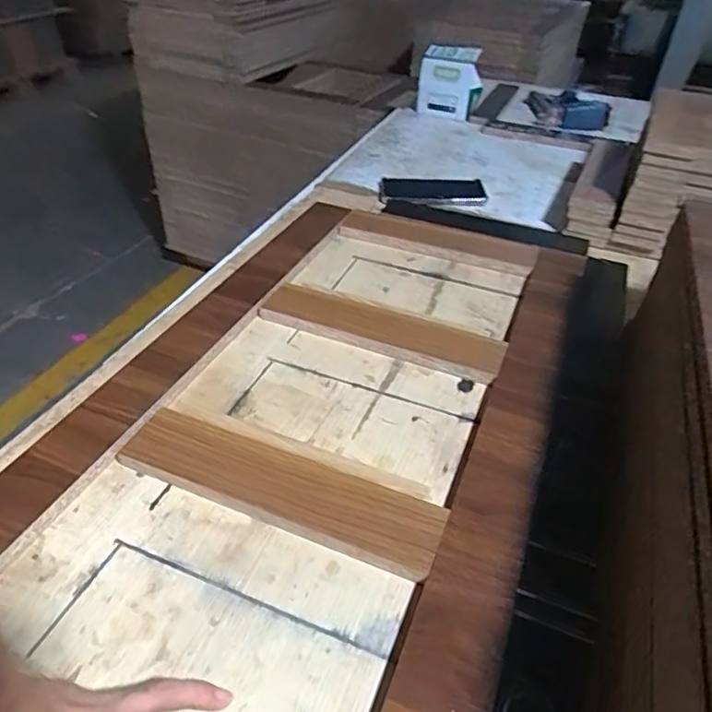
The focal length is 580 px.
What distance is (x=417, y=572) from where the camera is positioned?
16.24 inches

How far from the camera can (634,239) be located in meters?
0.805

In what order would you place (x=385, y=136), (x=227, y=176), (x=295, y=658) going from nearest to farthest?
(x=295, y=658) < (x=385, y=136) < (x=227, y=176)

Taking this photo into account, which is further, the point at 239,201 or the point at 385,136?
the point at 239,201

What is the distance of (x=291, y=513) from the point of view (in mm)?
443

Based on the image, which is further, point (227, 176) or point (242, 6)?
point (227, 176)

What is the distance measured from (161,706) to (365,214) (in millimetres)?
670

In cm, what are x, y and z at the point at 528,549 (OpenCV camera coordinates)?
(12.8, 14.3, 42.9)

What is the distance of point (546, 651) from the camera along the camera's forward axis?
0.369 m

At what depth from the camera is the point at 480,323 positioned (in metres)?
0.682

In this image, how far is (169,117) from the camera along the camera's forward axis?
1865 millimetres

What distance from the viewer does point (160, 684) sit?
337 millimetres

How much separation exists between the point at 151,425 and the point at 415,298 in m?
0.355

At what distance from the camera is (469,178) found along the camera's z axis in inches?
38.94

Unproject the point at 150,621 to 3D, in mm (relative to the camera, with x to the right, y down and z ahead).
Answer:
(-138, 179, 391)

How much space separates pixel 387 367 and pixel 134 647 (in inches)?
13.52

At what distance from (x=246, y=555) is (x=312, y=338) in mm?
270

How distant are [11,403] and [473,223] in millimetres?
1637

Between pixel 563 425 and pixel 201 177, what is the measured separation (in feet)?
5.567

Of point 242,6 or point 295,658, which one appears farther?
point 242,6

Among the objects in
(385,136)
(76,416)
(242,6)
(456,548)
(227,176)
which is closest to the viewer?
(456,548)

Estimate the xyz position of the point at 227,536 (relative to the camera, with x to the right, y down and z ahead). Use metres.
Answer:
(-0.098, 0.138, 0.443)

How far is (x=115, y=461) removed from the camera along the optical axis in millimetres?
487
